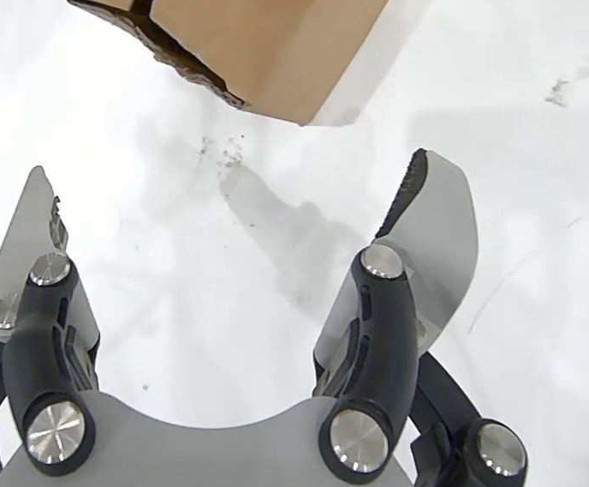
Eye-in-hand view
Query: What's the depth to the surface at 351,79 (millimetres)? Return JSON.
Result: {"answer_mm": 173}
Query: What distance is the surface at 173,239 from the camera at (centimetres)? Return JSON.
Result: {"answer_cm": 21.4}
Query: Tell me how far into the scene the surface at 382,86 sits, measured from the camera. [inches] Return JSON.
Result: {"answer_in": 6.7}
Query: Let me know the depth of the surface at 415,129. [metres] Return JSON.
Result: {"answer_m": 0.171}
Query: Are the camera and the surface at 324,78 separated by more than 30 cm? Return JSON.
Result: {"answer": false}
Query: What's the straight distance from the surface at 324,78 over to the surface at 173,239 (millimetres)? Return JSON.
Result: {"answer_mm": 116}
